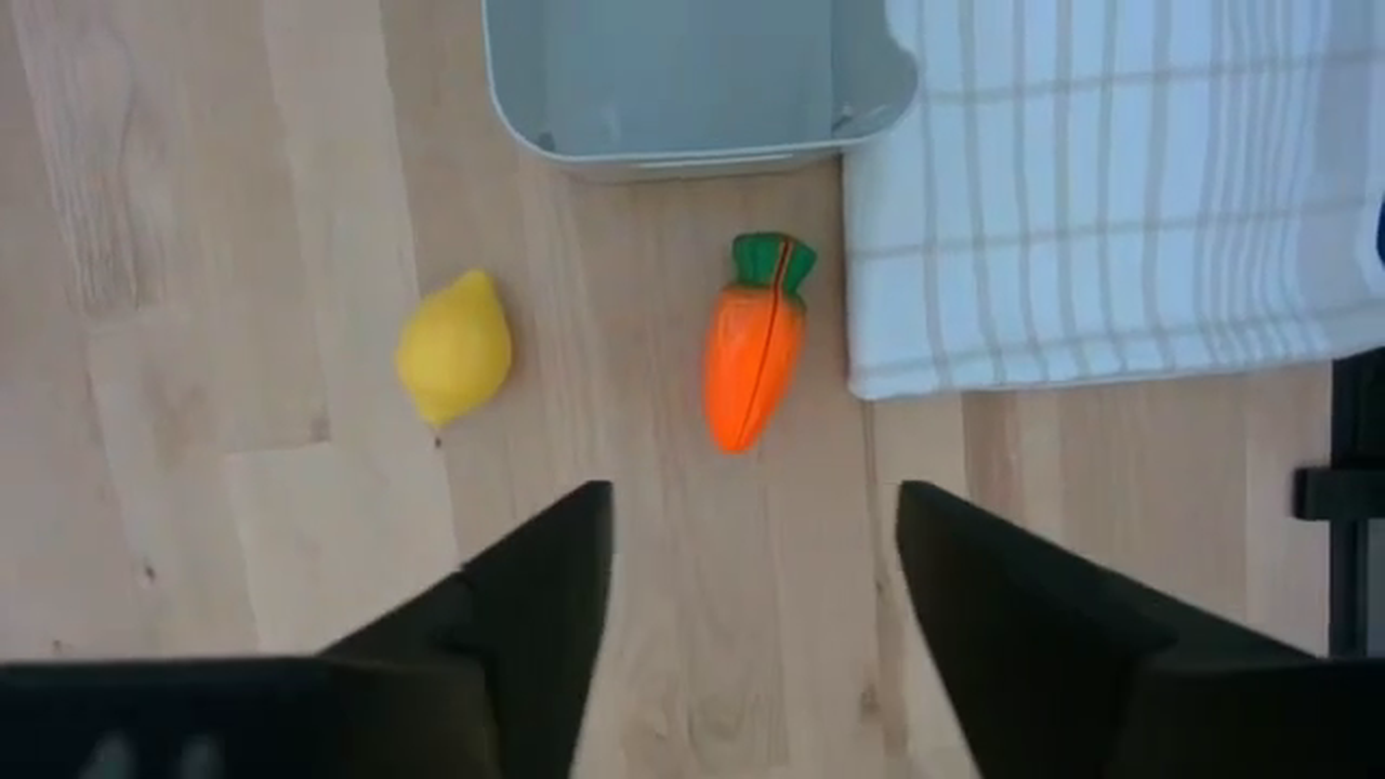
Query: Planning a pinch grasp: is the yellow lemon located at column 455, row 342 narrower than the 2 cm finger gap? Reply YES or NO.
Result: NO
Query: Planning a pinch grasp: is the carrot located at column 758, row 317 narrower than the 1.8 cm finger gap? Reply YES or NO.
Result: NO
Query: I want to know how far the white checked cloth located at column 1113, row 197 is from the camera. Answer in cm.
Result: 30.0 cm
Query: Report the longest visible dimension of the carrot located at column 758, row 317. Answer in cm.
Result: 8.8 cm
